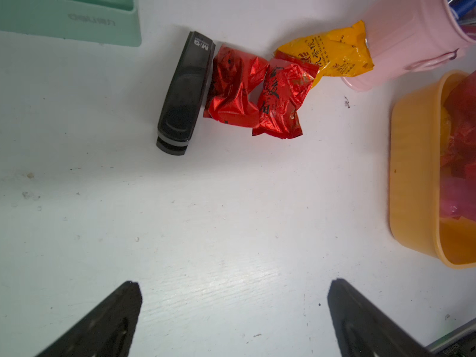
**Give the distance from the end effector fingertips to the yellow tea bag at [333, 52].
a: 376 millimetres
b: 240 millimetres
c: 591 millimetres
d: 929 millimetres**
b

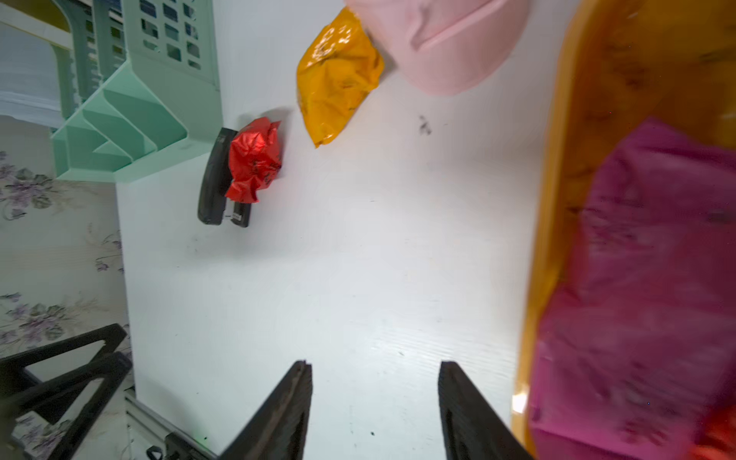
**Give the distance from the end effector fingertips to the pink packet at [657, 280].
a: 114 millimetres
b: 164 millimetres**
a

